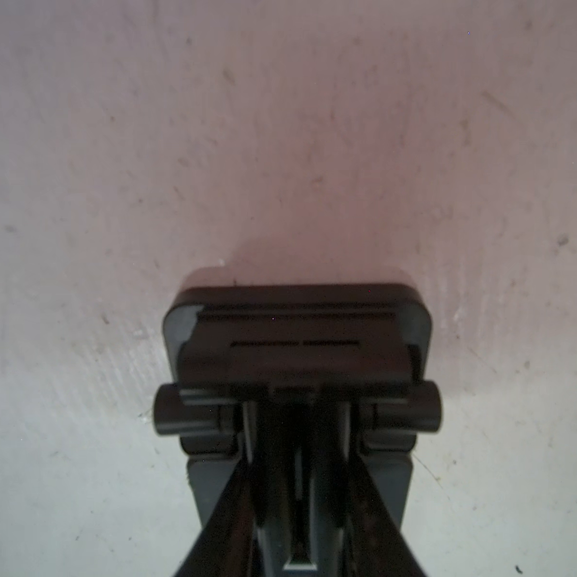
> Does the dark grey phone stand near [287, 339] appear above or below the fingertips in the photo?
Above.
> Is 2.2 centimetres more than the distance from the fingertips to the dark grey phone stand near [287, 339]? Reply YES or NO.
NO.
